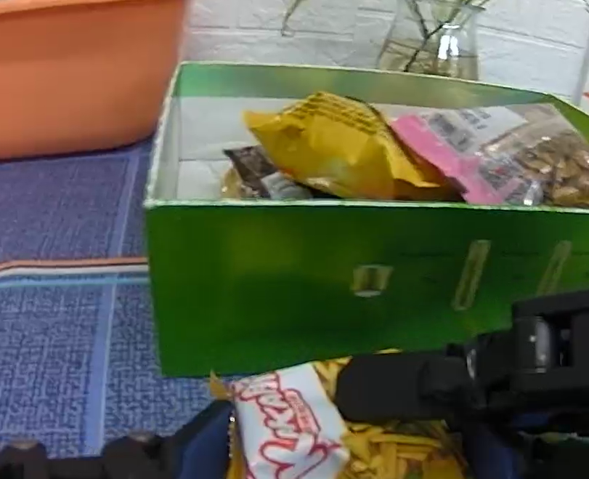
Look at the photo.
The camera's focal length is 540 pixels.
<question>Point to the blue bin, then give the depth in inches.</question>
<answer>I can't tell, because I don't see any blue bin.</answer>
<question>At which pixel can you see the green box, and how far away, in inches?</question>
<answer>(423, 291), 7in</answer>
